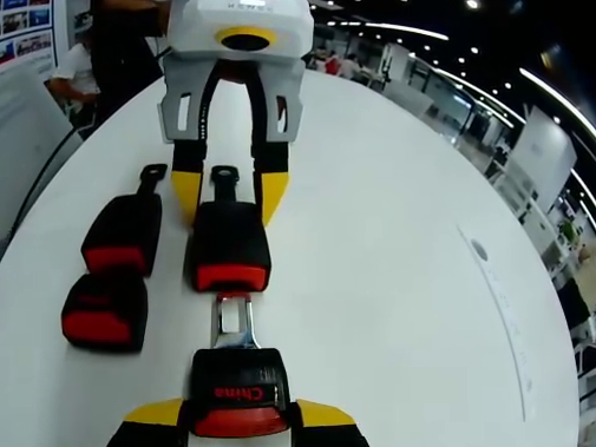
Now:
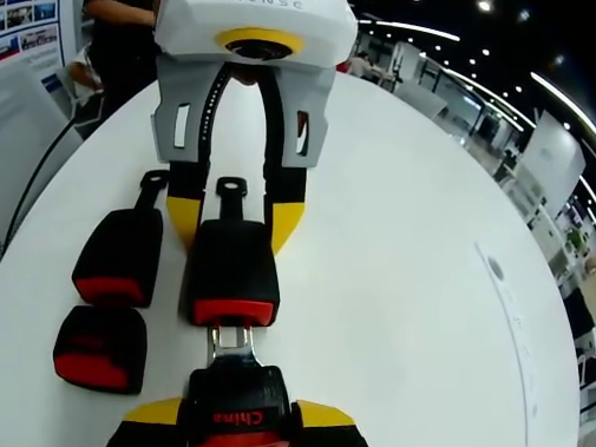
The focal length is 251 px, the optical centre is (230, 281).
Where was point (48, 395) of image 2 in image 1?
[51, 367]
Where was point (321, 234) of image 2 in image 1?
[307, 213]
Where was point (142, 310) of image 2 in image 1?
[144, 279]
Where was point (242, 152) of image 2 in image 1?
[233, 143]
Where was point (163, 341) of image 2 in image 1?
[163, 306]
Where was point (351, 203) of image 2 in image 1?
[335, 187]
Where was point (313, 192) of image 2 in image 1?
[300, 179]
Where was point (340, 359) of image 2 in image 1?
[330, 320]
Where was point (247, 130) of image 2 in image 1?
[238, 127]
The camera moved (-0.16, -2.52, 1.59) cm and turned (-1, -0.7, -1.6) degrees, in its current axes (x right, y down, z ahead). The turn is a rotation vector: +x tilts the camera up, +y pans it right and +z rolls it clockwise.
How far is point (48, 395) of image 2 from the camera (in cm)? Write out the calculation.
Match in image 1: (51, 367)
Lens distortion: too large to triangulate
Depth ~ 12.2 cm
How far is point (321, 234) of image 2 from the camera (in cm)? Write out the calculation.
Match in image 1: (307, 213)
Lens distortion: small
With the camera's turn undone = (307, 213) rotated by (1, 0.7, 1.6) degrees = (313, 210)
Shift in y = 210 - 234 = -24 px
Pixels from centre = 210 - 281 = -71 px
Depth = (focal length * move down - pixels from centre * move ahead) / shift = (251 * (-2.52) - (-71) * 1.59) / (-24) = (-632.52 - (-112.89)) / (-24) = -519.63 / (-24) = 21.7 cm
